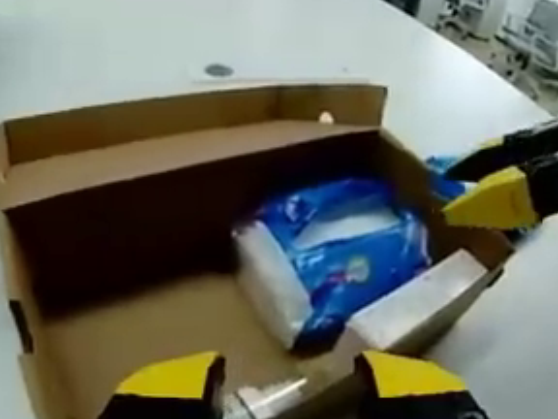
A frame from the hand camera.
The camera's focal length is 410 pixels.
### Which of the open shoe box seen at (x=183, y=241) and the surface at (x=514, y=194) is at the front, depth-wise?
surface at (x=514, y=194)

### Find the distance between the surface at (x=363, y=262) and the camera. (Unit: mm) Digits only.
267

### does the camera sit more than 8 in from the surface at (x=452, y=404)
no

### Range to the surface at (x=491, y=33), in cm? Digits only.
373.8

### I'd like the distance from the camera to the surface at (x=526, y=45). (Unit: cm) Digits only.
322.8

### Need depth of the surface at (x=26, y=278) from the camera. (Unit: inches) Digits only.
8.1

